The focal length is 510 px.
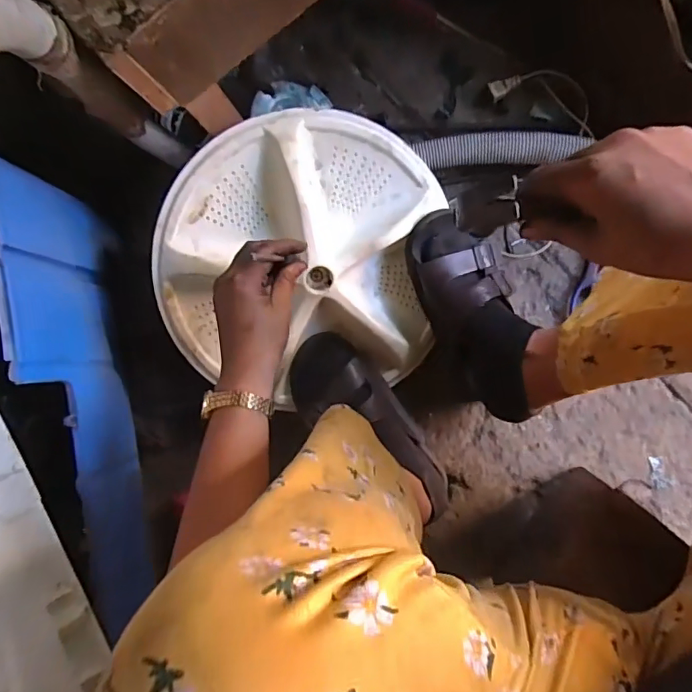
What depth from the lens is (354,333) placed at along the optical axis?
0.63m

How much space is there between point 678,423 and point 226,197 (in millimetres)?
595

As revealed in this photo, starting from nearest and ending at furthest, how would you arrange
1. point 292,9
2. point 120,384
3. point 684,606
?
point 684,606 → point 292,9 → point 120,384

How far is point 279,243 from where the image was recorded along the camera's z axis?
44.8 centimetres

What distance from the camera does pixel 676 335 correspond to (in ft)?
1.24

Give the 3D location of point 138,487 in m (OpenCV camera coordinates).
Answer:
(-0.255, 0.172, 0.641)

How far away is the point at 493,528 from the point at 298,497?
0.47 metres

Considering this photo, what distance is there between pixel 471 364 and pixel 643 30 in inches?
16.66

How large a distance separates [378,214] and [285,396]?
0.800 ft

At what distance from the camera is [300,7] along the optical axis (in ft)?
1.44

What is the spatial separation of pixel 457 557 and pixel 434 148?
1.692 feet

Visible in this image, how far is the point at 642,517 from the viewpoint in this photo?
19.48 inches

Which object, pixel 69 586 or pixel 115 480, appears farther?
pixel 115 480

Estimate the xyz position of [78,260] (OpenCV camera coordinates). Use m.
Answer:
(-0.310, -0.100, 0.592)

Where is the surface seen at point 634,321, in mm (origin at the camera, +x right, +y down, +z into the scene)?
(225, -19, 397)

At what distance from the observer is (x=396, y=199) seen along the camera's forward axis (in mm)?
583

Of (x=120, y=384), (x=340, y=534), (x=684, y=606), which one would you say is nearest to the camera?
(x=340, y=534)

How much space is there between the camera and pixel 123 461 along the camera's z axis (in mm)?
612

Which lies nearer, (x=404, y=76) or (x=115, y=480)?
(x=115, y=480)

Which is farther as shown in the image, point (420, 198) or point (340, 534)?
point (420, 198)

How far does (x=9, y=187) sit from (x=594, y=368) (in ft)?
1.89

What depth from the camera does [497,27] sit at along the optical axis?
25.93 inches

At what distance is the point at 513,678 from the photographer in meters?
0.24
